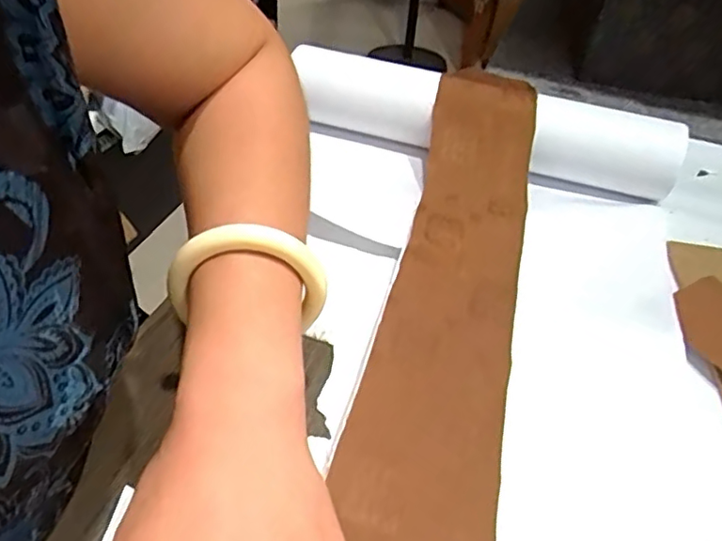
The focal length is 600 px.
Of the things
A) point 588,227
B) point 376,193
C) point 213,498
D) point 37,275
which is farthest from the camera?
point 376,193

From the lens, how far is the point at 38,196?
0.639 ft

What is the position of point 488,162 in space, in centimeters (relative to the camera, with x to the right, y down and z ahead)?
(10.9, -9.3, 51.0)

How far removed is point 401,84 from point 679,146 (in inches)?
9.62

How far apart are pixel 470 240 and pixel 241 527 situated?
0.29 m

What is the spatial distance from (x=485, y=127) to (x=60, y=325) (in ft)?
1.37

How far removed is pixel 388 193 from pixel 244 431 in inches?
13.35

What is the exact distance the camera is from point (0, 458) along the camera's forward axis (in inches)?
7.55

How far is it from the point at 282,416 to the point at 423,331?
0.16m

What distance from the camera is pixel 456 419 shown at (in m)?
0.35

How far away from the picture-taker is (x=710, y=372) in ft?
1.27

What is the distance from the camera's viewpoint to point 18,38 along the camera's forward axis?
0.20 m

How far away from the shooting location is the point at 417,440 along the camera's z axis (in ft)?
1.10

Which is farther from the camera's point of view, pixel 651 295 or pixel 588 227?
pixel 588 227

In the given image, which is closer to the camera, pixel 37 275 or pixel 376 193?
pixel 37 275

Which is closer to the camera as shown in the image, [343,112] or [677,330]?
[677,330]

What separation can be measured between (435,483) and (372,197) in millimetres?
306

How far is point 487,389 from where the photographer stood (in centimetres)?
35.6

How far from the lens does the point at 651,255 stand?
1.541 ft

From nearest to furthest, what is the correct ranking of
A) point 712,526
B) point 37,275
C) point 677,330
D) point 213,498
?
point 37,275 → point 213,498 → point 712,526 → point 677,330

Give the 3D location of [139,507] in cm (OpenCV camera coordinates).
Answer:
(-8.7, 9.4, 23.6)

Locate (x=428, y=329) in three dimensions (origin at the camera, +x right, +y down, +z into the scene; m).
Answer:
(0.044, 0.038, 0.391)

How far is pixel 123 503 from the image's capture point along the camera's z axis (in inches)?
10.77
